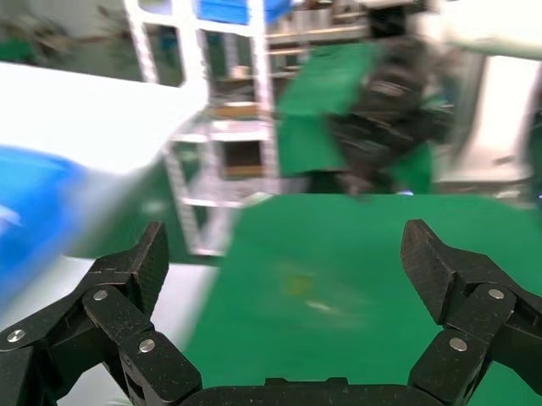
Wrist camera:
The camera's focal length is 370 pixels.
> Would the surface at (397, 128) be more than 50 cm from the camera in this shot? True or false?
False.
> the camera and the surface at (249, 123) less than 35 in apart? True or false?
False.
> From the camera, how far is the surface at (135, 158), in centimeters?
Approx. 53.9 cm.
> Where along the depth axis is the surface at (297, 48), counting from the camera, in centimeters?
Approx. 327.8 cm.
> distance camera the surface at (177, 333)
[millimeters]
Approx. 736 mm.
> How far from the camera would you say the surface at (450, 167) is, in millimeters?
Approx. 2130 mm.
